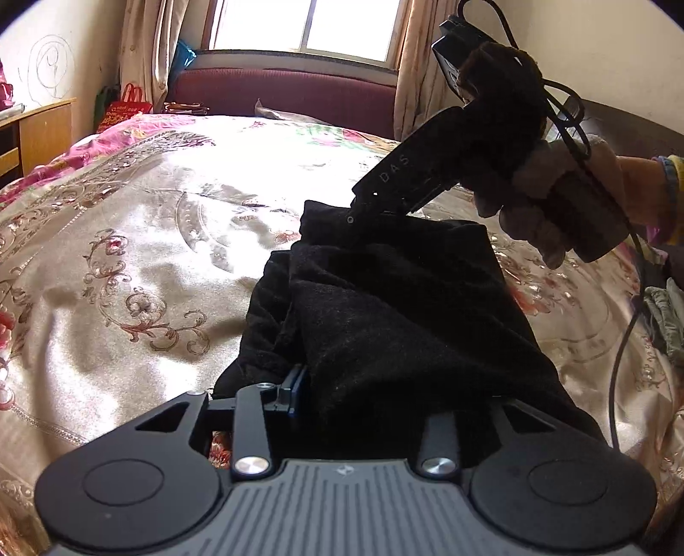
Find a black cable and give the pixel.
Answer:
(617, 363)

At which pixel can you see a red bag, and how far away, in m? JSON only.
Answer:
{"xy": [123, 112], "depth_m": 1.431}

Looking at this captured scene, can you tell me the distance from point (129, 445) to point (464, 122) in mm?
204

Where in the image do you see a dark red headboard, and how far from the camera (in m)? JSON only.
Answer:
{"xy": [282, 96], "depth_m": 1.747}

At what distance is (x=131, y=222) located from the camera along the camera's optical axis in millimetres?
302

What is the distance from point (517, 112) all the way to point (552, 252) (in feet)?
0.318

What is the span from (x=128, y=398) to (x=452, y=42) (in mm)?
301

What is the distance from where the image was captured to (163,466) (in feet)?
0.178

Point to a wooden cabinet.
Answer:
(40, 132)

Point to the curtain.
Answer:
[141,55]

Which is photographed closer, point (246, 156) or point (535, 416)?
point (535, 416)

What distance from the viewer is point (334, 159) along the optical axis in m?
0.697

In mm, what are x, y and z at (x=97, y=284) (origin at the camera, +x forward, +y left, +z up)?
(221, 220, 13)

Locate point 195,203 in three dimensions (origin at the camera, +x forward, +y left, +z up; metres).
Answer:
(0.359, 0.188, 0.120)

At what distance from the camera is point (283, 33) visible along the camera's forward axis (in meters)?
1.663

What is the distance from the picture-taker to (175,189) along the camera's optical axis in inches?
14.72

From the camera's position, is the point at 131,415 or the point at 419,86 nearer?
the point at 131,415

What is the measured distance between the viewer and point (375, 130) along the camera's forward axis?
1.949 metres

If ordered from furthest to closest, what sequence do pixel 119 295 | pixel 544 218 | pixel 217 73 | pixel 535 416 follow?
pixel 217 73 > pixel 119 295 > pixel 544 218 > pixel 535 416

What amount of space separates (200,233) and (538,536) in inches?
14.03

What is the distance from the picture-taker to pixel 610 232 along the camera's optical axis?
0.515 feet

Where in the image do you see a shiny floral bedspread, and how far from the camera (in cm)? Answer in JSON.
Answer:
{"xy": [128, 256], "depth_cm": 25.7}

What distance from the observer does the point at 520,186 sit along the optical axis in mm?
171
